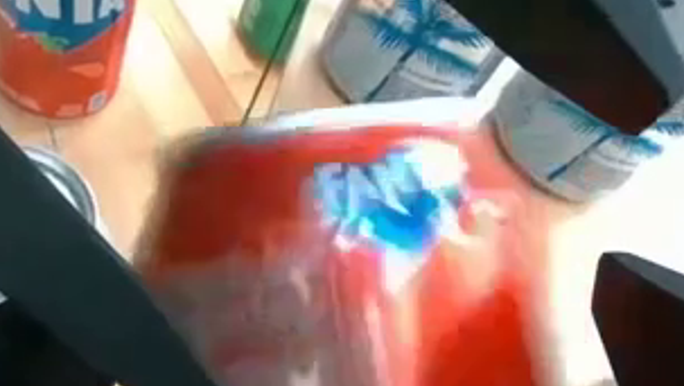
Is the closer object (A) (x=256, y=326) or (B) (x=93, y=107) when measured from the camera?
(A) (x=256, y=326)

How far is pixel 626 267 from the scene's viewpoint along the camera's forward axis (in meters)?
0.10

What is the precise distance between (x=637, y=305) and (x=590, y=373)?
0.14 metres

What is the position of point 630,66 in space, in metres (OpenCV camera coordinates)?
(0.031, -0.014, 0.080)

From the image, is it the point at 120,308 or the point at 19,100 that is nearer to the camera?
the point at 120,308

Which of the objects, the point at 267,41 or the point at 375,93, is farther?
the point at 267,41

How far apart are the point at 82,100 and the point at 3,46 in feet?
0.15

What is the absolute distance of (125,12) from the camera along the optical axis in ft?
1.10

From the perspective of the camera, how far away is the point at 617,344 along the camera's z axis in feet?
0.34

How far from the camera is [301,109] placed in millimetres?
246

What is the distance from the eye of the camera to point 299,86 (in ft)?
0.82

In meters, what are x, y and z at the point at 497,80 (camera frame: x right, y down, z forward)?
(0.060, -0.044, 0.287)

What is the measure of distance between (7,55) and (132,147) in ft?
0.25

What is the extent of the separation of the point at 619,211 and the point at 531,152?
0.153 ft

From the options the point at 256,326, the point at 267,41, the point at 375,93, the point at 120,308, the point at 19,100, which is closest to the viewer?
the point at 120,308

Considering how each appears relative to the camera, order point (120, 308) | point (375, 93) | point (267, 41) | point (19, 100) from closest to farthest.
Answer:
point (120, 308)
point (375, 93)
point (19, 100)
point (267, 41)

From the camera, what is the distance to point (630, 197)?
282mm

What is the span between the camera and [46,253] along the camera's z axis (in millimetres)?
65

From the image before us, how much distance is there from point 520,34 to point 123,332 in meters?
0.06

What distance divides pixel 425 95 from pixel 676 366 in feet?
0.52

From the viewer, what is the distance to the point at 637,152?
242 mm

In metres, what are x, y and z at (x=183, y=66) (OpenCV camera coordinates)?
(-0.095, -0.076, 0.435)

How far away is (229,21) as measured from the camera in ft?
1.56
